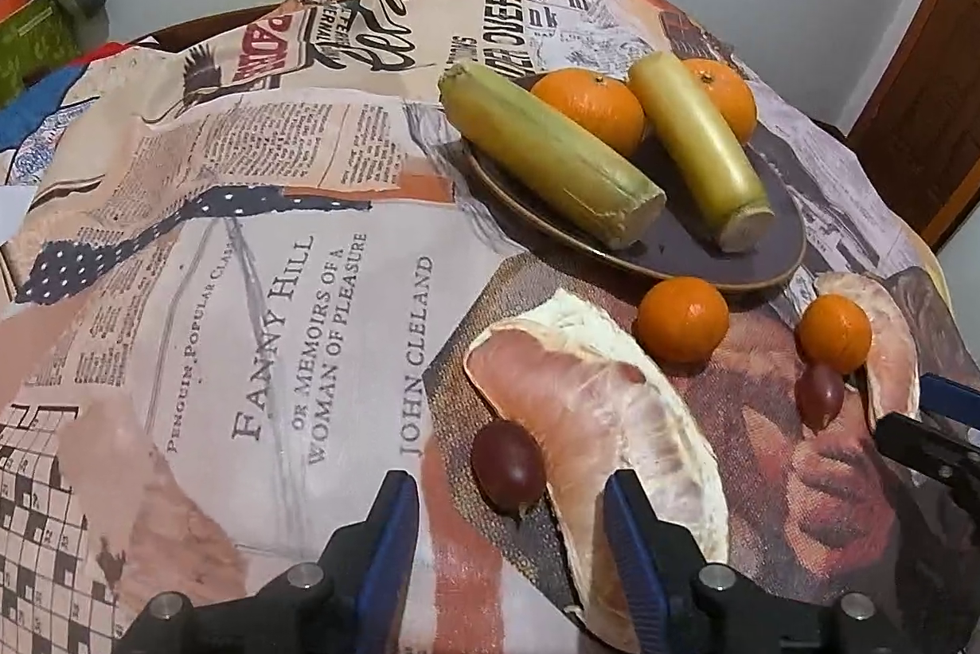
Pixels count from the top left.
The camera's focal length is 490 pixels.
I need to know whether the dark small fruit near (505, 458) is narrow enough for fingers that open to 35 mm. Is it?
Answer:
Yes
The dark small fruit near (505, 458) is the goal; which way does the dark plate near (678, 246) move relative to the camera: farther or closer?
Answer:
Closer
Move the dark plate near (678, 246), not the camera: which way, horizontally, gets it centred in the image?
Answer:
Left
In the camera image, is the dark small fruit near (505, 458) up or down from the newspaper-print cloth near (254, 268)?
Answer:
Down
